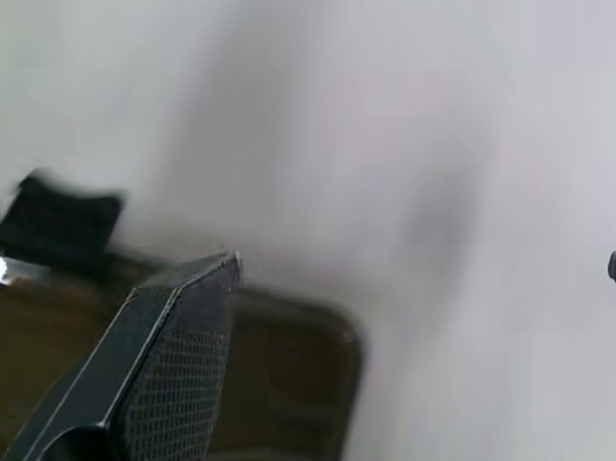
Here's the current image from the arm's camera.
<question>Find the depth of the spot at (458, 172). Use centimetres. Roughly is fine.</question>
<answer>18 centimetres</answer>
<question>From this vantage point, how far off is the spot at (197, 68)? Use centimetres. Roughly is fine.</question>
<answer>19 centimetres</answer>
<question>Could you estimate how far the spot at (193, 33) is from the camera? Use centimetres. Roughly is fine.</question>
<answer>19 centimetres</answer>
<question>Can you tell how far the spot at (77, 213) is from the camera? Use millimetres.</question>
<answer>166 millimetres</answer>
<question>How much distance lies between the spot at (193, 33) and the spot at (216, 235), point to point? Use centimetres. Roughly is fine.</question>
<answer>7 centimetres</answer>
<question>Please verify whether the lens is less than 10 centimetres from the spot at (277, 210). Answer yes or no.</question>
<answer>no</answer>
